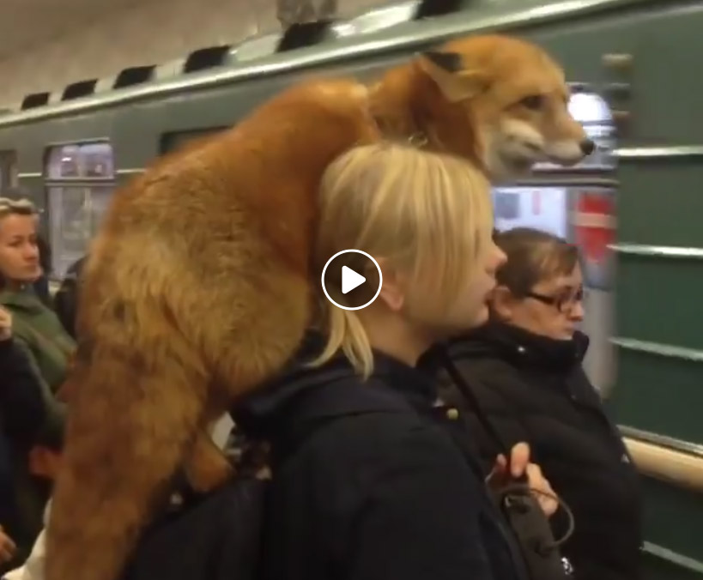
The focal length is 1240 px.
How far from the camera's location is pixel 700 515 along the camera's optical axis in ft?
9.77

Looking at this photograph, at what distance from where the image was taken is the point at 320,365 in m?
1.46

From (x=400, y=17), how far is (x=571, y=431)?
2.40m

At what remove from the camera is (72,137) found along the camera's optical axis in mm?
6805

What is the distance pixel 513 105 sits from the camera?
97.1 inches

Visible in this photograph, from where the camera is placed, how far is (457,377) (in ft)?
5.63

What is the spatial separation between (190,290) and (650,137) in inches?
72.9

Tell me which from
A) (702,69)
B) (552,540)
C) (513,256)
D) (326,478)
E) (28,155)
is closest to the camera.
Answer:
(326,478)

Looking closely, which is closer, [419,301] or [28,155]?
[419,301]

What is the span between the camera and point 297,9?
6.37 metres

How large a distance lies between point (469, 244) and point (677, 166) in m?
1.68

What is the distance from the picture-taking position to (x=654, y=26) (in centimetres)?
301

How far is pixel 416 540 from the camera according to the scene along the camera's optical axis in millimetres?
1338

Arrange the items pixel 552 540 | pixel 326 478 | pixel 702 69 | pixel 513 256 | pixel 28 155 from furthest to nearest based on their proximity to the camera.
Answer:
pixel 28 155, pixel 702 69, pixel 513 256, pixel 552 540, pixel 326 478

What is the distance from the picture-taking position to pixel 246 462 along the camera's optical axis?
59.2 inches

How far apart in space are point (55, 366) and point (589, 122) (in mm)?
1692

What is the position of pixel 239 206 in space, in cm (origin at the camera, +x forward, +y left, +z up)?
(156, 14, 11)

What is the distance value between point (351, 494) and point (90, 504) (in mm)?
379

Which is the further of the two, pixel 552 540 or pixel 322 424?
pixel 552 540

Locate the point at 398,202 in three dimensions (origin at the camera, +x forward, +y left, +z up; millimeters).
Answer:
(1453, -55, 103)

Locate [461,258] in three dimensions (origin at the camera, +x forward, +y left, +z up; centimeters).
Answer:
(147, -13, 4)

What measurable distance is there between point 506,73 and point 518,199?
110 centimetres

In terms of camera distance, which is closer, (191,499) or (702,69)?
(191,499)
